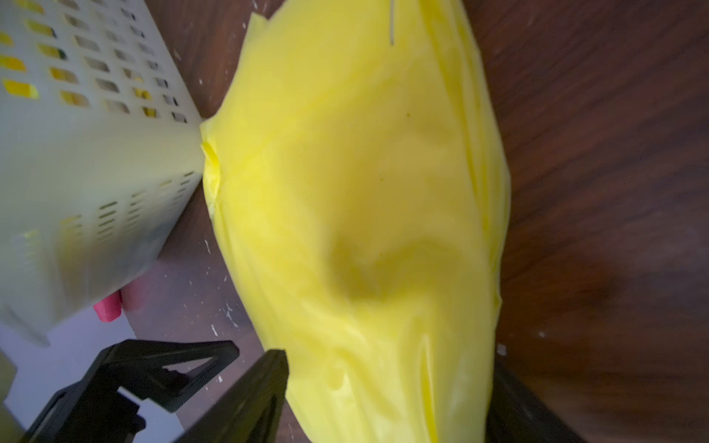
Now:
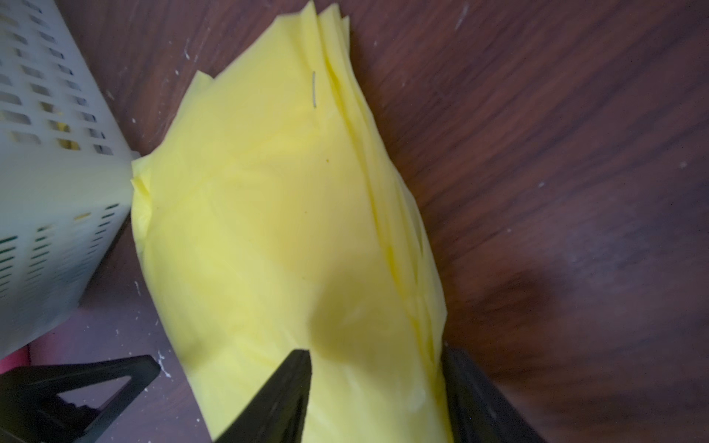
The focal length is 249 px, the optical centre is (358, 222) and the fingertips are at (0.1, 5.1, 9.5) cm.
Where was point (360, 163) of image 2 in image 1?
[457, 116]
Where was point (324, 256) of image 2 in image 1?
[406, 232]
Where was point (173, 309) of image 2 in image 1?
[242, 269]
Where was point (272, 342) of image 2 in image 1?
[342, 312]
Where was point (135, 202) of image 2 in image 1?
[206, 166]
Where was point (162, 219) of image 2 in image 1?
[225, 182]
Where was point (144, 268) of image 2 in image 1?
[215, 228]
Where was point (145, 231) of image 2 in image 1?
[214, 194]
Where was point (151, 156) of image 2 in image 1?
[215, 118]
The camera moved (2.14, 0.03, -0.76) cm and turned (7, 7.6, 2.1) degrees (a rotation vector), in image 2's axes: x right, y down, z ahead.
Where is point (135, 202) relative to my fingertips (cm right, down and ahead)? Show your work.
Match in image 1: (206, 166)
Lens distortion: small
Corrected for the turn = (206, 166) rotated by (-7, -7.6, -2.1) degrees = (158, 200)
Disparity in x = 158 - 135 = 23 px
Pixels from centre = 158 - 358 = -200 px
Depth = (focal length · move right - pixels from centre · move ahead) / disparity = (249 · 2.14 - (-200) · (-0.76)) / 23 = (532.86 - 152) / 23 = 380.86 / 23 = 16.6 cm
Right of the camera = (x - centre x) · depth / focal length = (135 - 358) · 16.6 / 249 = -14.9 cm
Down from the camera = (y - centre y) · depth / focal length = (202 - 222) · 16.6 / 249 = -1.3 cm
Offset = (right, down, depth) - fingertips = (-14.9, -1.3, 16.6) - (0.1, 5.1, 9.5) = (-15.0, -6.4, 7.1) cm
Between the fingers? no
